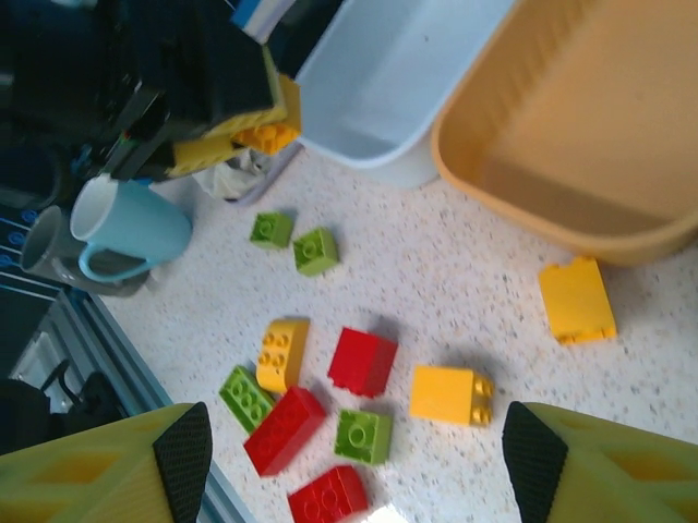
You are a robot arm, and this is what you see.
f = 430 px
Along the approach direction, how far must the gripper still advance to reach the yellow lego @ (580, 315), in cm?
About 12.5 cm.
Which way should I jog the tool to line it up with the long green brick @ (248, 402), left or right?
Left.
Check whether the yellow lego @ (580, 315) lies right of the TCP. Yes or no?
Yes.
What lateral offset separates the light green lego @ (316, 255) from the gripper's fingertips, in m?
Left: 0.031 m.
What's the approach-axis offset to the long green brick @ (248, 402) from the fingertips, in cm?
About 20.7 cm.
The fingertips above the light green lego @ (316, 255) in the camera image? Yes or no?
No.
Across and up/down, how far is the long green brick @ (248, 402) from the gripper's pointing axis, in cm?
Left: 9.0 cm / down: 19.5 cm.
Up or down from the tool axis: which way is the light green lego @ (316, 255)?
Down.
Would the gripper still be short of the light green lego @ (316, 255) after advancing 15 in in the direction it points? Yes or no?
No.
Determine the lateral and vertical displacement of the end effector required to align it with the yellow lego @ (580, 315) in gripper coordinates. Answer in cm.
Right: 12.2 cm / down: 5.3 cm.
